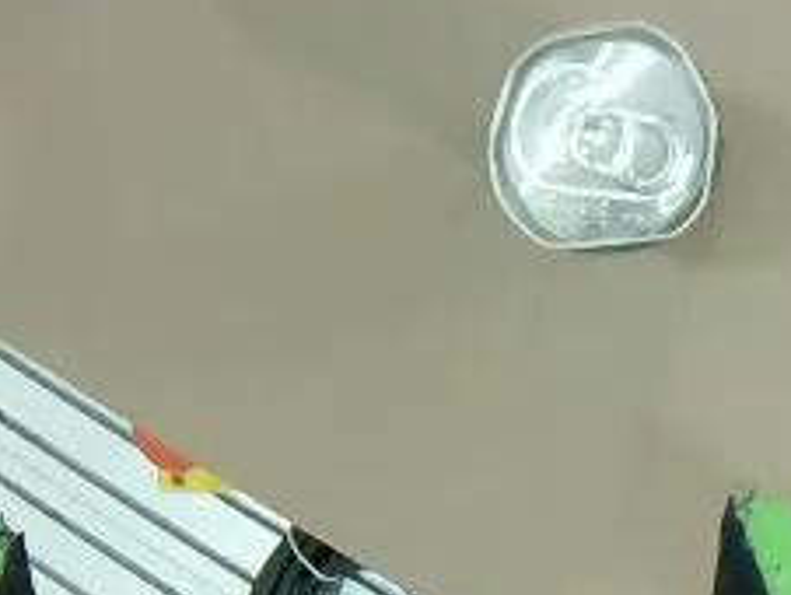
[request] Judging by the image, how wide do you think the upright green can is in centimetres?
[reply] I'd put it at 5 cm.
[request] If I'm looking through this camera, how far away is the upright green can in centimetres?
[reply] I'd estimate 26 cm.
